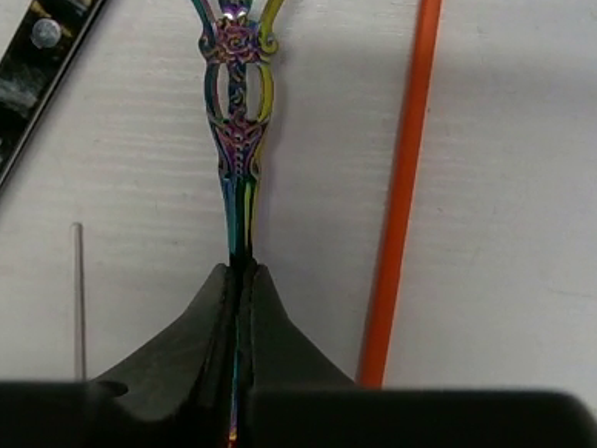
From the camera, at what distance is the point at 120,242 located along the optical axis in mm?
155

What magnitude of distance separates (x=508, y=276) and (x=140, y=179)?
0.096 meters

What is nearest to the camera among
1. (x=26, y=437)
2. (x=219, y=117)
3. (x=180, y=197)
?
(x=26, y=437)

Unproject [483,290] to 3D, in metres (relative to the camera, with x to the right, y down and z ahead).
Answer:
(0.047, 0.017, 0.156)

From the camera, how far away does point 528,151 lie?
144mm

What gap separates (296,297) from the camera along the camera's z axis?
15.9 cm

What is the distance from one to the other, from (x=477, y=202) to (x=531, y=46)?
1.48 inches

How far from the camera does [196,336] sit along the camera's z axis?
97 millimetres

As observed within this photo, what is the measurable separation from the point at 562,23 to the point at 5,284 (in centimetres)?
15.3

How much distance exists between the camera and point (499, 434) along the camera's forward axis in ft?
0.109

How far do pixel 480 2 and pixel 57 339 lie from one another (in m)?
0.138

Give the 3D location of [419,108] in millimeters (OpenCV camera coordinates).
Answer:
(28, -27, 140)

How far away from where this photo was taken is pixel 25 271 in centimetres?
15.9

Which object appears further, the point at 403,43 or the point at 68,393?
the point at 403,43

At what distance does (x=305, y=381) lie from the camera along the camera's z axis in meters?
0.080

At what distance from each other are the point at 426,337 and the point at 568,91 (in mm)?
70

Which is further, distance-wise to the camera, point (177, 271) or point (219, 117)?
point (177, 271)

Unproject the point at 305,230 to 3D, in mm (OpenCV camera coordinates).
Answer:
(2, 2, 152)

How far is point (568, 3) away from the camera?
0.438 ft

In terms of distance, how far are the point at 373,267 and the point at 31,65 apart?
95 mm

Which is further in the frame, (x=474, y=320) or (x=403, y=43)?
(x=474, y=320)

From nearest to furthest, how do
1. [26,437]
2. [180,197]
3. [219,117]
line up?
[26,437] < [219,117] < [180,197]

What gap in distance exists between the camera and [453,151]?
145 millimetres
